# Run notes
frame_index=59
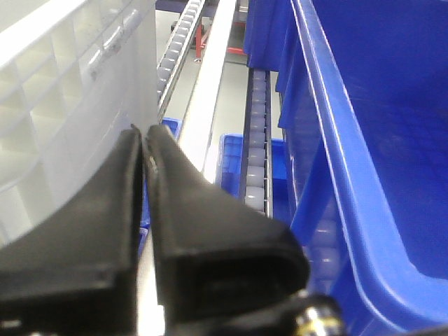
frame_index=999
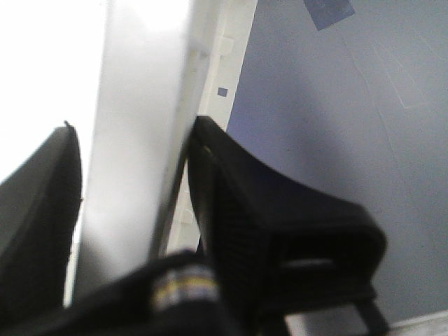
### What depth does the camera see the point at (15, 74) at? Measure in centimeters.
30

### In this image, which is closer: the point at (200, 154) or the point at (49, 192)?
point at (49, 192)

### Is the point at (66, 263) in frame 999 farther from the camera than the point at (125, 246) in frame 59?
Yes

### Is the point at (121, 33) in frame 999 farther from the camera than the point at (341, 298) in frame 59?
No

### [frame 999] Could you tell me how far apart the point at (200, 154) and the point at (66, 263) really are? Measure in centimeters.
5

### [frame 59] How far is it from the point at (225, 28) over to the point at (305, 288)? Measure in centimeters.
61

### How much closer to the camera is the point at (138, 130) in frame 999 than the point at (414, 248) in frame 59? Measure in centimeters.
27

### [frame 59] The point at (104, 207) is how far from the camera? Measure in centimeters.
7

